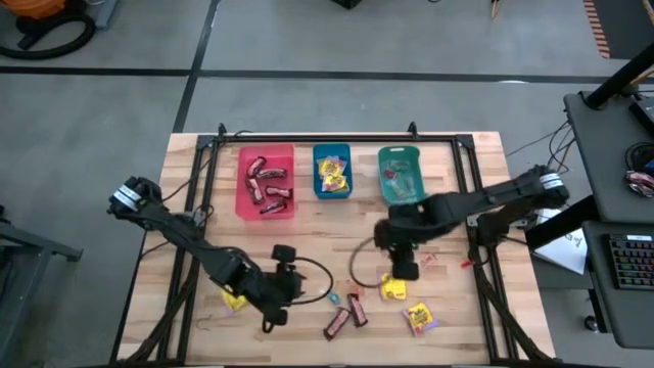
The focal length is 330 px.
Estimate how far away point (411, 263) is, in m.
0.746
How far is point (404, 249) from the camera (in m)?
0.764
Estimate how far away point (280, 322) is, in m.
0.768
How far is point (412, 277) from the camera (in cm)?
73.2
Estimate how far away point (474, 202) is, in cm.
62.6
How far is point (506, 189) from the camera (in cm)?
62.7
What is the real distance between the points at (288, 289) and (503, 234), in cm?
59.2
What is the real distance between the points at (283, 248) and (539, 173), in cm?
58.2
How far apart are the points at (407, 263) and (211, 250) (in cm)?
43.1
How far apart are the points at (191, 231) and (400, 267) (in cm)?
45.5
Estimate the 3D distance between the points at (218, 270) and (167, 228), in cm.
13.1
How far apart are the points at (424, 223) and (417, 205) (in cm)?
4.2
